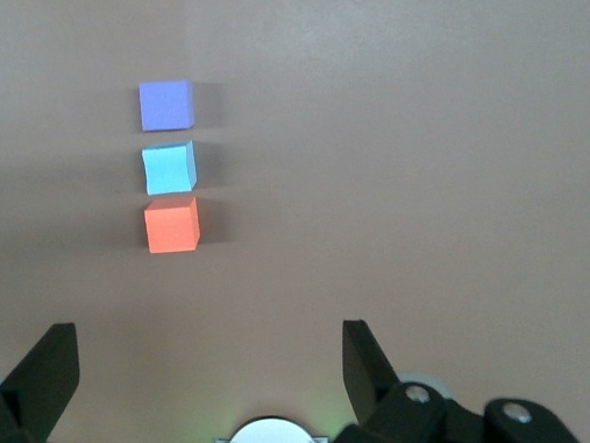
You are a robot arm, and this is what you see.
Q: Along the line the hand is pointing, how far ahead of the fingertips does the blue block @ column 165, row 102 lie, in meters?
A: 0.419 meters
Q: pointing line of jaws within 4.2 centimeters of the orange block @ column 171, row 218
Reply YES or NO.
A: NO
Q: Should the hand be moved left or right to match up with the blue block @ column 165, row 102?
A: left
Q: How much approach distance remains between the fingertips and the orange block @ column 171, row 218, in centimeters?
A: 43.3 centimeters
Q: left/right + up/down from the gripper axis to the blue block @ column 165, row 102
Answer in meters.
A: 0.079 meters to the left, 0.091 meters up
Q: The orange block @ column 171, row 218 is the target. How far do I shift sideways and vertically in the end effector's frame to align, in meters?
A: 0.077 meters to the left, 0.062 meters down
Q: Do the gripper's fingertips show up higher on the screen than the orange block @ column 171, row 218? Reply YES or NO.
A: NO
